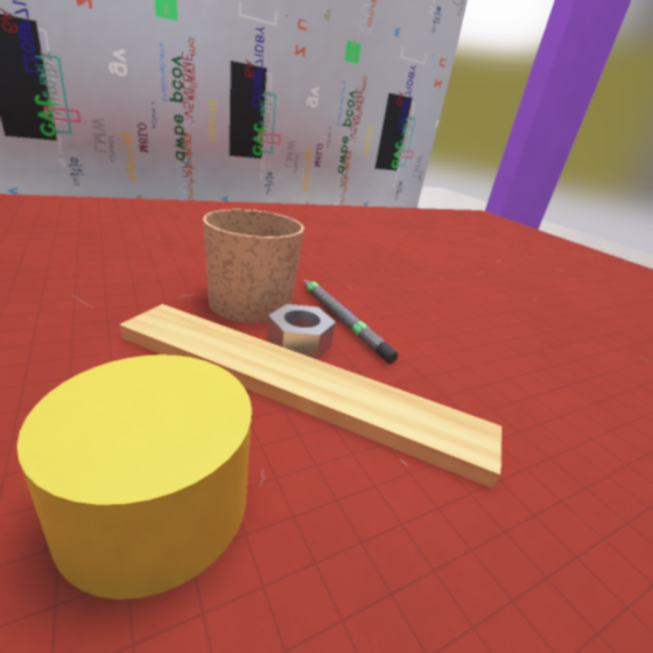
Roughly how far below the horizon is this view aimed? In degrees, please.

29 deg

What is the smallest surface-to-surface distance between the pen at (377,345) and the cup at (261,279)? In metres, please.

0.018 meters

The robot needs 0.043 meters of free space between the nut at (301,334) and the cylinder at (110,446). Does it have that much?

yes

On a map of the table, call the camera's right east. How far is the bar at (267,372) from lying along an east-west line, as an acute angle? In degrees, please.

23 deg

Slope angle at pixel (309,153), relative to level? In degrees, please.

90 deg

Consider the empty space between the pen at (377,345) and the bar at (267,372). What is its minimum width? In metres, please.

0.029 meters

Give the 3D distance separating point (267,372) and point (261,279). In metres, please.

0.064 meters

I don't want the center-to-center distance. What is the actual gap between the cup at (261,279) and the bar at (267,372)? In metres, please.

0.020 meters

